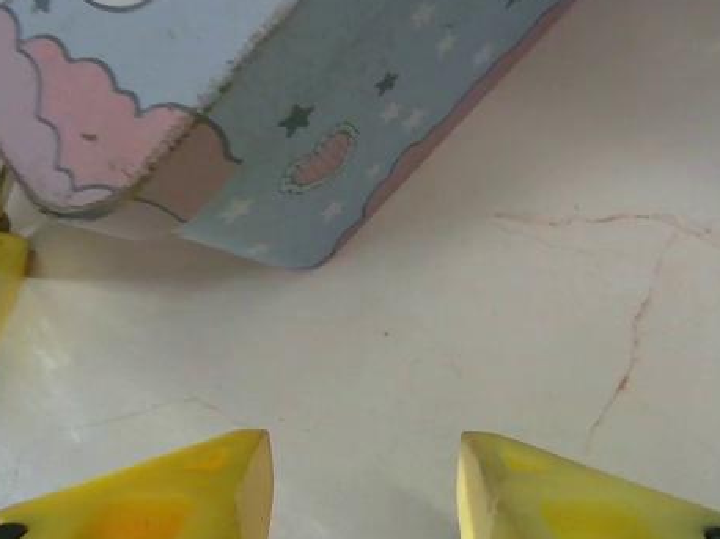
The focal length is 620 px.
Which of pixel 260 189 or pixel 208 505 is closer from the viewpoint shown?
pixel 208 505

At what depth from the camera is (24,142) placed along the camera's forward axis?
91mm

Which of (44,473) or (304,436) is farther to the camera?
(44,473)

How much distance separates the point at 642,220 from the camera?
129mm

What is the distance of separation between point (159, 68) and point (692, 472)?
0.391ft

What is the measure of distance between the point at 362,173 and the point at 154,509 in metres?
0.079

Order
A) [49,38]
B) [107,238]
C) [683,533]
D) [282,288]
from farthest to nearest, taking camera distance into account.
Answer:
[107,238]
[282,288]
[49,38]
[683,533]

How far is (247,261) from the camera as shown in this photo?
16.2cm

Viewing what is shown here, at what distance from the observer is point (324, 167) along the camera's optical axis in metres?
0.117

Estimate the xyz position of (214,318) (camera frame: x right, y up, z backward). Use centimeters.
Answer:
(-3.8, -1.3, -16.3)

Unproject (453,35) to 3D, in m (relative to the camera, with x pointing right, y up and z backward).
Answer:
(0.017, 0.044, -0.114)

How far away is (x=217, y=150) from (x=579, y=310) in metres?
0.083

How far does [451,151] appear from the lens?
146 mm

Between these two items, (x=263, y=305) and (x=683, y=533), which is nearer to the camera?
(x=683, y=533)

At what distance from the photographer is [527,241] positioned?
0.137 metres

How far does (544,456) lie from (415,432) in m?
0.060

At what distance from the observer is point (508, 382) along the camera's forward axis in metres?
0.134

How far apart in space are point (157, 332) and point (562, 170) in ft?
0.367

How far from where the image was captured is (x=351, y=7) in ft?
0.283

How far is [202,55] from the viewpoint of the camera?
83 mm

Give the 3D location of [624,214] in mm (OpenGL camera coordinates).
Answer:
(56, 12, -131)

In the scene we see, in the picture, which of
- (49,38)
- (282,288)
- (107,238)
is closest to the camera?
(49,38)

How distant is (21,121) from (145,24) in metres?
0.025
